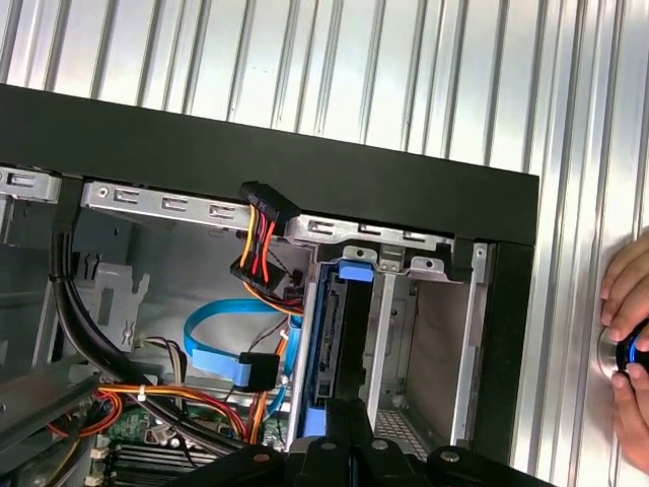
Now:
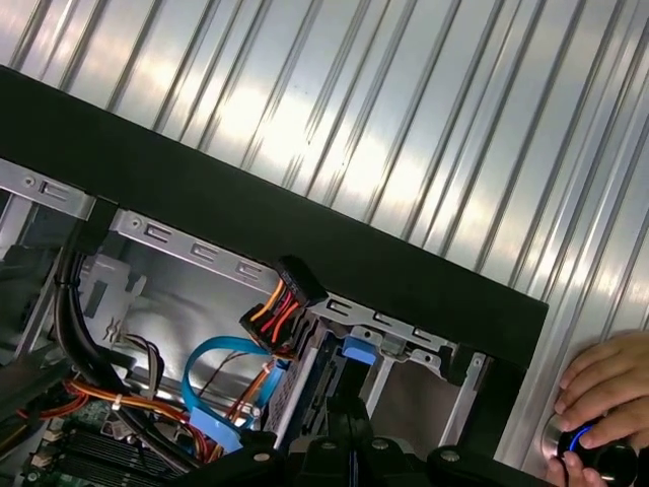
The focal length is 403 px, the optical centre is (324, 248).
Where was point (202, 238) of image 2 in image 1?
[169, 190]
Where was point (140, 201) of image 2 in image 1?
[102, 168]
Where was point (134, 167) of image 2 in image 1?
[89, 138]
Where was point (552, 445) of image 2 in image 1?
[610, 362]
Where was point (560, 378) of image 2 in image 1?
[600, 289]
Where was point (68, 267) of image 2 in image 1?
[58, 260]
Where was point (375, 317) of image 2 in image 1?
[360, 229]
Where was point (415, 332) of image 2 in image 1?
[405, 235]
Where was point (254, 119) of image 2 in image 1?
[222, 109]
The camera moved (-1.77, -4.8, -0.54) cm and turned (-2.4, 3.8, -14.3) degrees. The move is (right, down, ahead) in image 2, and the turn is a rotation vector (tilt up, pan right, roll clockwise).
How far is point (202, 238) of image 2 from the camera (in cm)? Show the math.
Same point in image 1: (169, 190)
Lens distortion: small
Without the rotation = (169, 190) rotated by (2.4, -3.8, 14.3) degrees = (158, 130)
Shift in y = 130 - 238 = -108 px
Pixels from centre = 130 - 248 = -118 px
Depth = (focal length * move down - pixels from centre * move ahead) / shift = (403 * (-4.8) - (-118) * (-0.54)) / (-108) = (-1934.4 - 63.72) / (-108) = -1998.12 / (-108) = 18.5 cm
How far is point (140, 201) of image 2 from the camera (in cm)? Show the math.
Same point in image 1: (102, 168)
Lens distortion: small
Without the rotation = (102, 168) rotated by (2.4, -3.8, 14.3) degrees = (94, 88)
Shift in y = 88 - 201 = -113 px
Pixels from centre = 88 - 248 = -160 px
Depth = (focal length * move down - pixels from centre * move ahead) / shift = (403 * (-4.8) - (-160) * (-0.54)) / (-113) = (-1934.4 - 86.4) / (-113) = -2020.8 / (-113) = 17.9 cm
